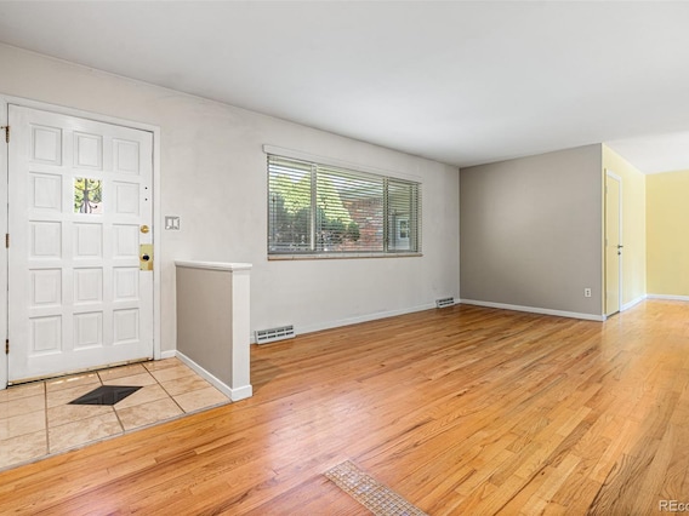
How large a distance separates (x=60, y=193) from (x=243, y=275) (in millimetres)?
1742

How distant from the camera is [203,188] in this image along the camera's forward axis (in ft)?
12.1

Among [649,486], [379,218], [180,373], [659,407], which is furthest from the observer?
[379,218]

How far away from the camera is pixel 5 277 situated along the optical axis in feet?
8.99

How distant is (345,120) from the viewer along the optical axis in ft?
14.0

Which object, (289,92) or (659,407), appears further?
(289,92)

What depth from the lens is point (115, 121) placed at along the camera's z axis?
3.18 m

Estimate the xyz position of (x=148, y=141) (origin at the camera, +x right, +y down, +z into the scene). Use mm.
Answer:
(-1799, -1077, 3356)

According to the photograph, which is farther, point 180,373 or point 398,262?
point 398,262

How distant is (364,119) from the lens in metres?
4.22

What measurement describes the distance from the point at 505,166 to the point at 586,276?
221 cm

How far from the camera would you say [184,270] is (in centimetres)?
331

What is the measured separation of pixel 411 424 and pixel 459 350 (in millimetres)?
1729

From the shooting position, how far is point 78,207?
3032 mm

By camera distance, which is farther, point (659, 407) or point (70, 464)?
point (659, 407)

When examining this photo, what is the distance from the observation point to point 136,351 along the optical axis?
332cm

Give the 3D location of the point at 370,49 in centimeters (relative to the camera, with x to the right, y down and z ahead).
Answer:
(20, -158, 272)

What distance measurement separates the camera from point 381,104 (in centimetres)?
379

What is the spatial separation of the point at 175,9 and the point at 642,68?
3.60 meters

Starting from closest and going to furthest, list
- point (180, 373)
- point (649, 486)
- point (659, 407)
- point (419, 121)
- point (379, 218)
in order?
1. point (649, 486)
2. point (659, 407)
3. point (180, 373)
4. point (419, 121)
5. point (379, 218)

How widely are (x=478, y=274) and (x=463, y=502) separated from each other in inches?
216

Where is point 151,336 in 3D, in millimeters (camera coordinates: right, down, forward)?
(-1797, 728, 3393)

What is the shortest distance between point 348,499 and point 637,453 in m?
1.52
